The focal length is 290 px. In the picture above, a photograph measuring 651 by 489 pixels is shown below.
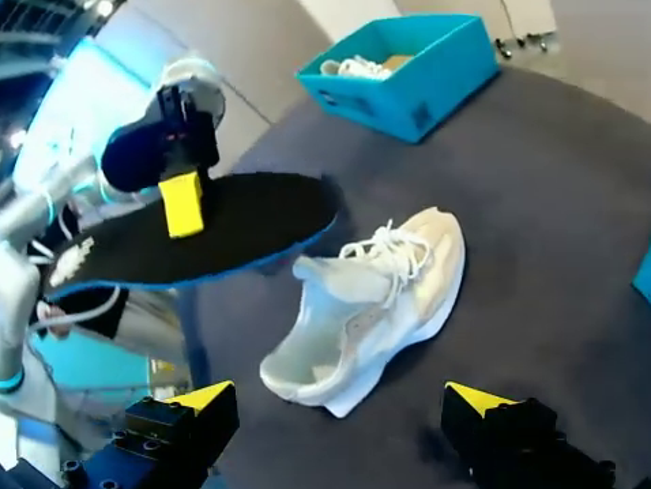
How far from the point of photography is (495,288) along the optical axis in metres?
0.289

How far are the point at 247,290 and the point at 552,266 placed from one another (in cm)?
50.9

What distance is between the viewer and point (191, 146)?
7.83 inches

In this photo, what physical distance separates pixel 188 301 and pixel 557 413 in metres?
0.762

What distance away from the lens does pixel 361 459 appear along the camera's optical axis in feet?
0.881

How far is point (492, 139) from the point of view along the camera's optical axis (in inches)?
15.40

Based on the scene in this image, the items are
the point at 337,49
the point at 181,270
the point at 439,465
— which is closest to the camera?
the point at 181,270

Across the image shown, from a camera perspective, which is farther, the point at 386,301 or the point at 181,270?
the point at 386,301

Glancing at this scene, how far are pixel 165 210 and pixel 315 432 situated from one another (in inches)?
12.66

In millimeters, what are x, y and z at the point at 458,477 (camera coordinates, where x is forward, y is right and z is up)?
(201, 138, -239)

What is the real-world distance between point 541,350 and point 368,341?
19.1 centimetres

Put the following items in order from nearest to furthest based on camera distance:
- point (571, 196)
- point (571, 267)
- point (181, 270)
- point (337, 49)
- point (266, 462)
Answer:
point (181, 270) < point (571, 267) < point (571, 196) < point (266, 462) < point (337, 49)

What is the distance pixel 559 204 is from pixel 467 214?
0.133 metres

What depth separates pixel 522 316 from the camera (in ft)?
0.836

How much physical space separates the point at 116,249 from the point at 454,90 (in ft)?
1.815

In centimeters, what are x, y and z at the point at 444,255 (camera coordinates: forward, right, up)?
(28.8, 12.7, -0.9)

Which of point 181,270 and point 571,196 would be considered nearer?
point 181,270

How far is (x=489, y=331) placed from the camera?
0.269 m

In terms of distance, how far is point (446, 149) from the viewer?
1.429 ft

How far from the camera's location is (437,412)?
256mm

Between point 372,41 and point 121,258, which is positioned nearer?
point 121,258

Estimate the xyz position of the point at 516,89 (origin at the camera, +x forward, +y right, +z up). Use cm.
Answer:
(41.0, 36.2, 32.2)

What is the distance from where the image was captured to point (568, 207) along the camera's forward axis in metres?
0.272
